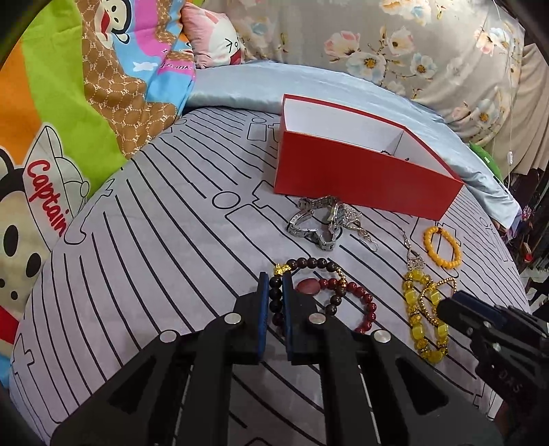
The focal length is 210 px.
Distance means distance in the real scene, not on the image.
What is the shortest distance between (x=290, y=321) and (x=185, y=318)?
74 mm

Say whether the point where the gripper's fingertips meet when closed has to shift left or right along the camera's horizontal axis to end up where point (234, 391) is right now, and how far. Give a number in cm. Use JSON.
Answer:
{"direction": "left", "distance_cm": 2.2}

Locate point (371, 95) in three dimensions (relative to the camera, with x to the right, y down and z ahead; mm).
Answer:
(422, -551, 724)

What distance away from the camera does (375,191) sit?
0.197 metres

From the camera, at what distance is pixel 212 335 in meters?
0.068

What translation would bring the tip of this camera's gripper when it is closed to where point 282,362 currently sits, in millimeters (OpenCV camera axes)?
(5, 48, -26)

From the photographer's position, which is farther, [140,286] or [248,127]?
[248,127]

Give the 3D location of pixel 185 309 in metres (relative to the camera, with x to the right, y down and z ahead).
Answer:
(-0.057, 0.055, 0.117)

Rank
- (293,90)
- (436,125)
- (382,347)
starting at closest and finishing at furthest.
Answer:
(382,347) < (293,90) < (436,125)

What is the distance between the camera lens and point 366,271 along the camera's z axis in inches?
6.23

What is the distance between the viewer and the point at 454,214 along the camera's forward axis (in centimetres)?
24.2

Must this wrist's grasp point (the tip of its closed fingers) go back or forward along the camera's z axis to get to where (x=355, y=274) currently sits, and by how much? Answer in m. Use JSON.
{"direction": "forward", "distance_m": 0.025}

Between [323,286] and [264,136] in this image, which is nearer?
[323,286]

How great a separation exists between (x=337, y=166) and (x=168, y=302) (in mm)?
173

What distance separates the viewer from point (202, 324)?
0.372 feet

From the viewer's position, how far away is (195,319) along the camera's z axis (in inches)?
4.52

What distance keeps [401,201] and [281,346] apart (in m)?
0.192

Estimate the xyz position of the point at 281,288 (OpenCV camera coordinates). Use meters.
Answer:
(0.004, 0.040, 0.126)

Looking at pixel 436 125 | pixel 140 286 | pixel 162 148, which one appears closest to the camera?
pixel 140 286

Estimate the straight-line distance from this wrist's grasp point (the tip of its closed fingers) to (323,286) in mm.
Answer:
38

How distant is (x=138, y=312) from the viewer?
4.23 inches

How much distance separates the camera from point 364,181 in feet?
0.621

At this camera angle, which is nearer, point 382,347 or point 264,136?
point 382,347

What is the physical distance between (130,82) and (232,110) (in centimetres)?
22.2

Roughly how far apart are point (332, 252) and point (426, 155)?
23.9cm

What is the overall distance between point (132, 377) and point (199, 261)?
104 mm

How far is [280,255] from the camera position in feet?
0.520
